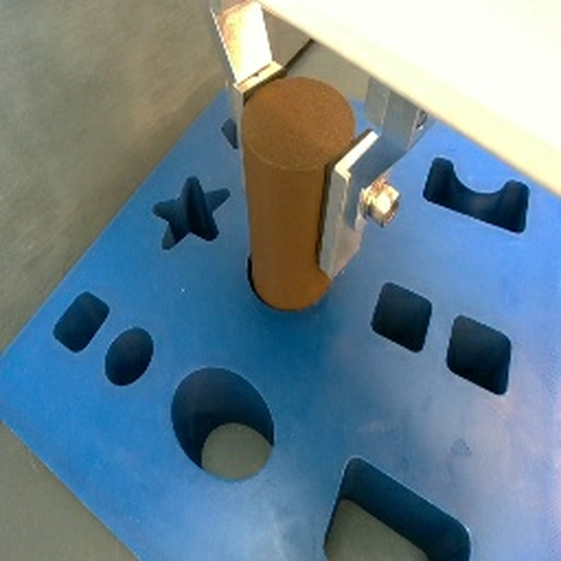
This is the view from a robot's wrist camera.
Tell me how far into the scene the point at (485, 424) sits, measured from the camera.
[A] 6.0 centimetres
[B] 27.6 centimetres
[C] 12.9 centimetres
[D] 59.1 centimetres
C
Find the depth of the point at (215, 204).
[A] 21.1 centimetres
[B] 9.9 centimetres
A
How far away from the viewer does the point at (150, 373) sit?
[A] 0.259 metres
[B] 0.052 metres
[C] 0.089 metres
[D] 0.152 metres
D
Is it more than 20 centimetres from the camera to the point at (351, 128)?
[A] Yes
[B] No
B
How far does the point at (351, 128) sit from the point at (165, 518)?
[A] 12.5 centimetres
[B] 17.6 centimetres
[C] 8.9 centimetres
A
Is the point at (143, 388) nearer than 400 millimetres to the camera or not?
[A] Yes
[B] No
A
